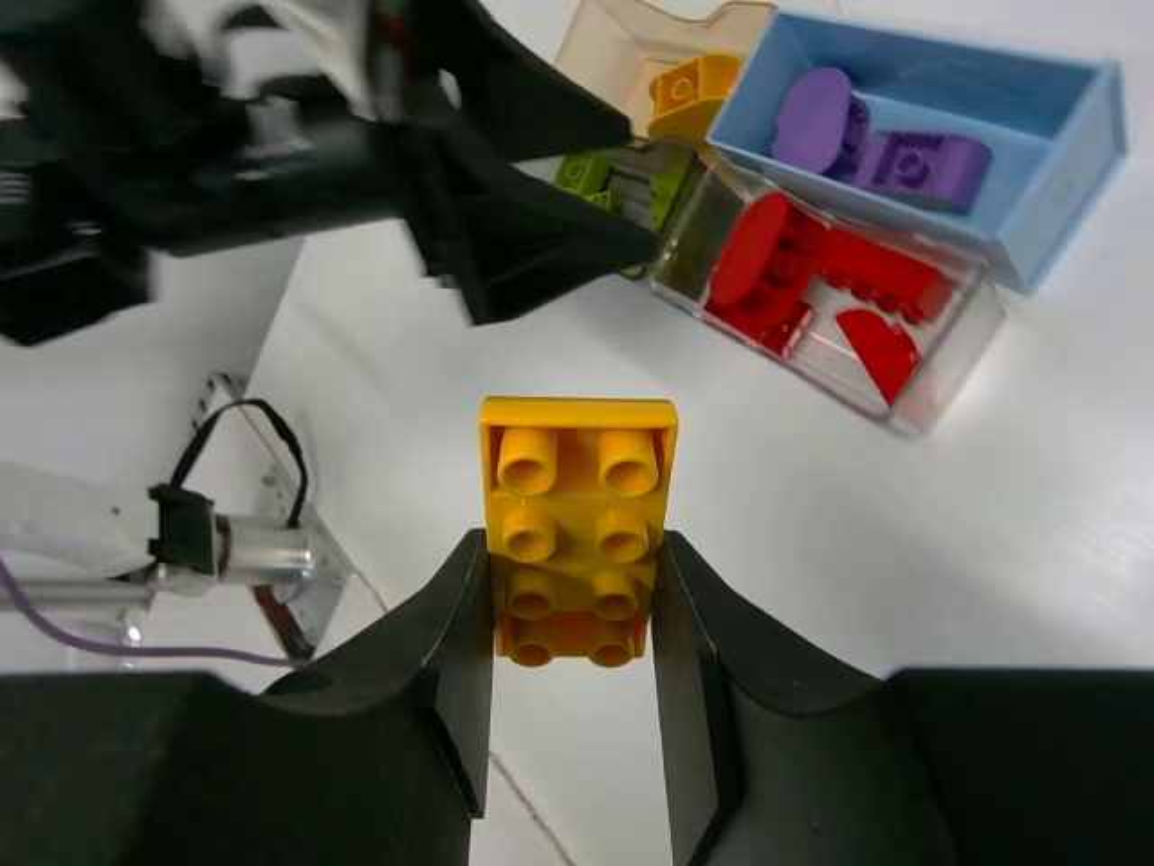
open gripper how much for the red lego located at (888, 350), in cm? Somewhere near 2.3 cm.
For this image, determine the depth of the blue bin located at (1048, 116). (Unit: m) Around 0.317 m.
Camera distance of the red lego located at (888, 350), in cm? About 33.8 cm.
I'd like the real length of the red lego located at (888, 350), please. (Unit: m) It measures roughly 0.043 m.
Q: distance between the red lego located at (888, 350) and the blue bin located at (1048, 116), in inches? That's roughly 4.9 in.
